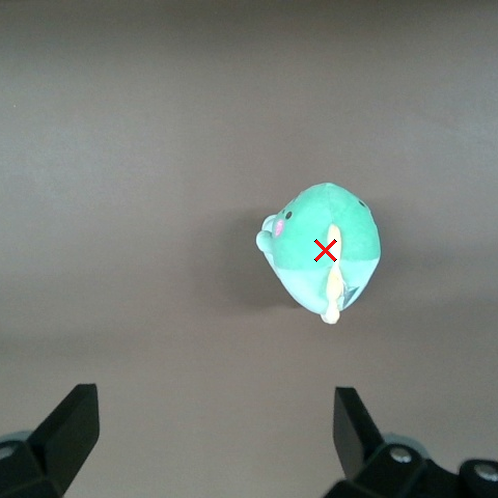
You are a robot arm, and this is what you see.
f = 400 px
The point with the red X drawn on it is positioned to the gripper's right.
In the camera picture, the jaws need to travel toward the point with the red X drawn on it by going up.
